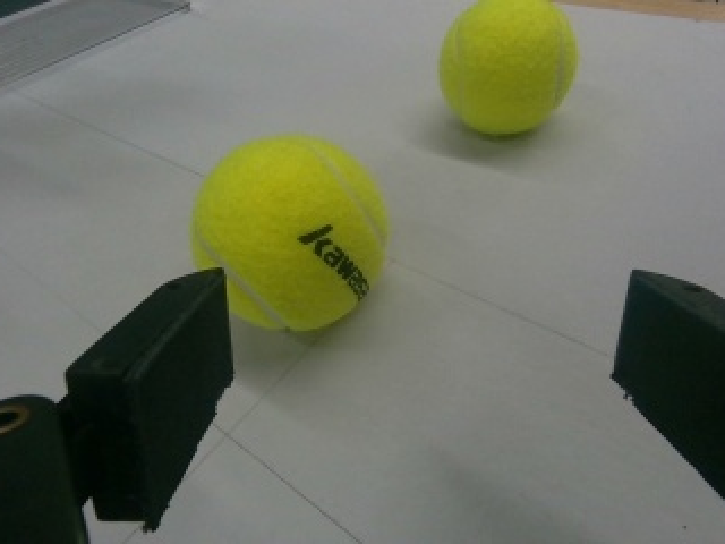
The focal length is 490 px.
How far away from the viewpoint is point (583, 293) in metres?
0.183

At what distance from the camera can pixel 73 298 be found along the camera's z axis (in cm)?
21.3

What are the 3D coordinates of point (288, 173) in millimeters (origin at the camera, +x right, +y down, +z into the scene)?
(-22, -29, 146)

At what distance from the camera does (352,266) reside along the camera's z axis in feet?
0.509

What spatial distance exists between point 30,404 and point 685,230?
0.738ft

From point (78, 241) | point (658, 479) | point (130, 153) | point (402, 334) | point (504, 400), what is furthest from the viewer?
point (130, 153)

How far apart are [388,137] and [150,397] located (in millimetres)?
229

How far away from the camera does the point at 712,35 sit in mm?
322

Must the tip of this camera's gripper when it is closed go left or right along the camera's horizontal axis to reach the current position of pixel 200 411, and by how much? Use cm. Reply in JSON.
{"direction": "left", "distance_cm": 4.0}

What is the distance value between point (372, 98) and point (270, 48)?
125 millimetres

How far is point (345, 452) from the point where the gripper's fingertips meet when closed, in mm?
65

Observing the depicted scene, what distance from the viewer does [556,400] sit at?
155mm

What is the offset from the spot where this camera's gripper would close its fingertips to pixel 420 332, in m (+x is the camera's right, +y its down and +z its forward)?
(0.009, 0.016, 0.068)

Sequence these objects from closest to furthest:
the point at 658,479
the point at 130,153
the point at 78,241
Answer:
the point at 658,479
the point at 78,241
the point at 130,153

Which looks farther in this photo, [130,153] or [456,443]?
[130,153]

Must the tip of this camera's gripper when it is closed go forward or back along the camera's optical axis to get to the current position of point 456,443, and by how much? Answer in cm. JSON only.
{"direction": "forward", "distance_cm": 3.7}

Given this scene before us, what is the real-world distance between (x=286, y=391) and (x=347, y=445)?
0.098ft

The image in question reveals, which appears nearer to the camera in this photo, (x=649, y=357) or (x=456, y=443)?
(x=649, y=357)

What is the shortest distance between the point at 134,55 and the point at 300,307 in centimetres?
35.3

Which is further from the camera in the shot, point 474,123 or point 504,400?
point 474,123

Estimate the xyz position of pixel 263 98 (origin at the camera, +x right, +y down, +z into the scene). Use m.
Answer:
(-0.064, -0.113, 0.324)

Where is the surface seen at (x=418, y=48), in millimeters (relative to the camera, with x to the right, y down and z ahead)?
(40, -161, 353)

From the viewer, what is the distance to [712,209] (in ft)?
0.674

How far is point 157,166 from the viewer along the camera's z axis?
279 millimetres

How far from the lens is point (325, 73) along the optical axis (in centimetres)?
33.9

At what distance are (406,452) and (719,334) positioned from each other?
0.099 meters

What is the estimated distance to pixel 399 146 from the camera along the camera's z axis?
0.266 meters
